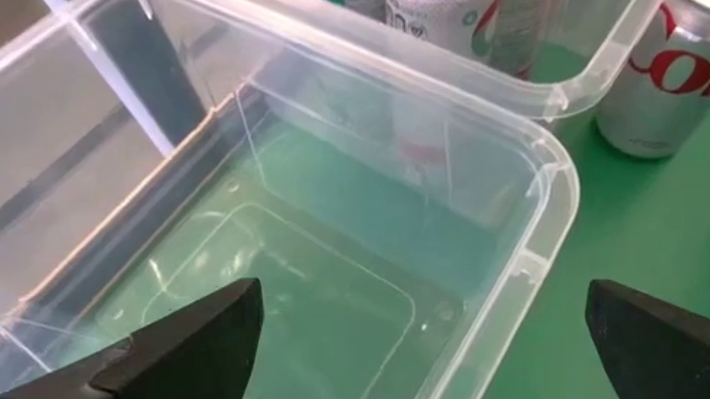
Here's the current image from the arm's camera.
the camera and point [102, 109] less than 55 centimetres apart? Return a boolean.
true
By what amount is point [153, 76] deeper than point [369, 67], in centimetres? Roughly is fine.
9 centimetres
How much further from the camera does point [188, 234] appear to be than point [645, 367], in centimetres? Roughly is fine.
26 centimetres
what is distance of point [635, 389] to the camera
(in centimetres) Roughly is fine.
9 centimetres
